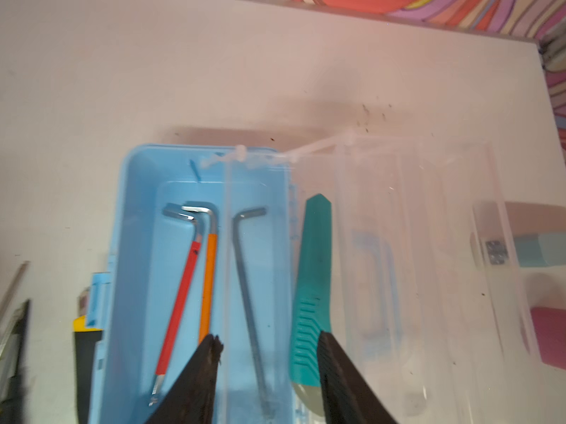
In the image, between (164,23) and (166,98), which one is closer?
(166,98)

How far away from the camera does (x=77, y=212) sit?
0.837 feet

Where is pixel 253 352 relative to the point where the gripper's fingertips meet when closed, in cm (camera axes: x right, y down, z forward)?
(-2.4, 9.2, 16.0)

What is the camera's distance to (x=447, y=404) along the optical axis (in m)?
0.280

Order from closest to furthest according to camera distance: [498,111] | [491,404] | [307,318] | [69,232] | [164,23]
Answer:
[307,318] < [69,232] < [491,404] < [164,23] < [498,111]

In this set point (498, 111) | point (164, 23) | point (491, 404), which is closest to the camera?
point (491, 404)

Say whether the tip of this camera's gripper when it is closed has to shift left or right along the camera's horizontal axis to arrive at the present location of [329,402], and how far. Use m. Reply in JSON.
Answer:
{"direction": "right", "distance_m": 0.025}

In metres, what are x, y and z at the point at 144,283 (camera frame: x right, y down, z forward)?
(-0.148, 0.071, 0.240)

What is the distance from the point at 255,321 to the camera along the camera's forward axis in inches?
10.30

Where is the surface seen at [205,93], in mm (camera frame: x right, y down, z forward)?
(-107, -150, 314)

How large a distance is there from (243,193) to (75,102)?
0.242 metres

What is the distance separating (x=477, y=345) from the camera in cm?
30.0

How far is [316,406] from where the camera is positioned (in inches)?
7.16

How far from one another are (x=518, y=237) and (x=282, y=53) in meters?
0.362

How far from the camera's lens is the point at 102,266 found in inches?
9.76

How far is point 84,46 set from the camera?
301mm

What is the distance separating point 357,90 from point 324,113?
6.5cm

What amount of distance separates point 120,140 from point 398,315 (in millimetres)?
393

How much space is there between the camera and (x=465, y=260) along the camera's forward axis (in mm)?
322

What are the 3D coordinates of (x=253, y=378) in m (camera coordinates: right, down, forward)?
(-0.033, 0.165, 0.249)

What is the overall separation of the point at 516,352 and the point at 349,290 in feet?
0.687

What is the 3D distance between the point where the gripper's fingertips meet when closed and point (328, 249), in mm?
125

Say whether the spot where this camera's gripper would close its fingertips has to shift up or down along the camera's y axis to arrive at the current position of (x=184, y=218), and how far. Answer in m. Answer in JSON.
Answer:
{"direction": "up", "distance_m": 0.043}

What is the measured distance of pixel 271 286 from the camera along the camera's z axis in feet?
0.891

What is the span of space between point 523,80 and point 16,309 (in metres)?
0.741

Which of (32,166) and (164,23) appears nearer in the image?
(32,166)

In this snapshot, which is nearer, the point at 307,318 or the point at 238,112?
the point at 307,318
